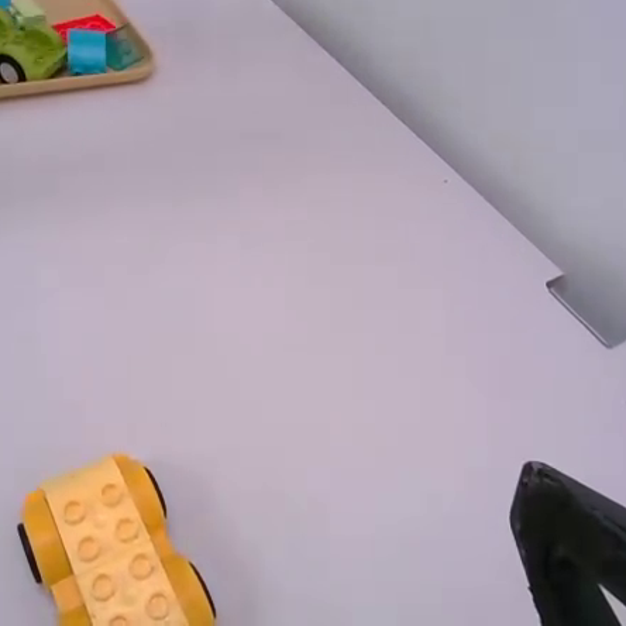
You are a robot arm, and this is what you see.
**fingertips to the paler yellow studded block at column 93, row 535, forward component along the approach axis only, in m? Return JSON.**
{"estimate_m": 0.087}

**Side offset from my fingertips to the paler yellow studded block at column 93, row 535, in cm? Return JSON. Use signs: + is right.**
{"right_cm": -6.1}

